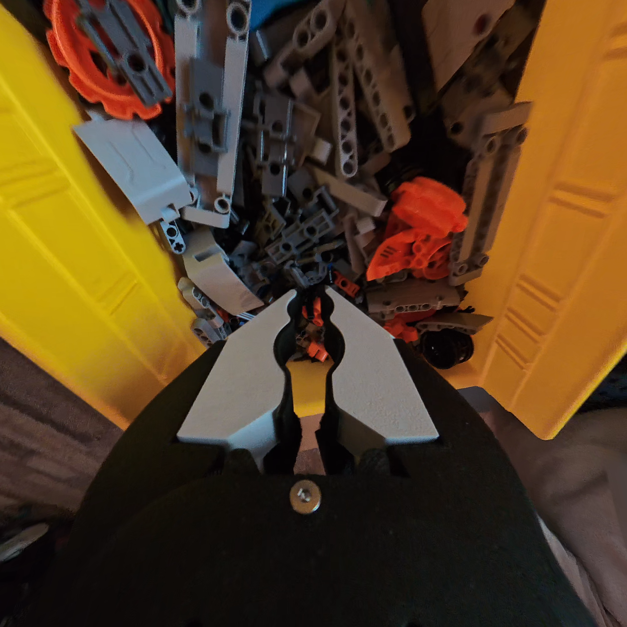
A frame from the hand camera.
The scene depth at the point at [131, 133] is 10.6 centimetres.
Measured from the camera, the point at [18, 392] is 125.9 centimetres away.
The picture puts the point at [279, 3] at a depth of 9.4 centimetres.
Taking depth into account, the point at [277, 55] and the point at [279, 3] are 1.3 centimetres apart.
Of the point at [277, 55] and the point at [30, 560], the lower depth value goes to the point at [277, 55].
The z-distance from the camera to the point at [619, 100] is 8.8 centimetres.
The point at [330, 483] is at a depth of 5.2 centimetres.
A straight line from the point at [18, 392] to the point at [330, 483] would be 189.3 centimetres long.
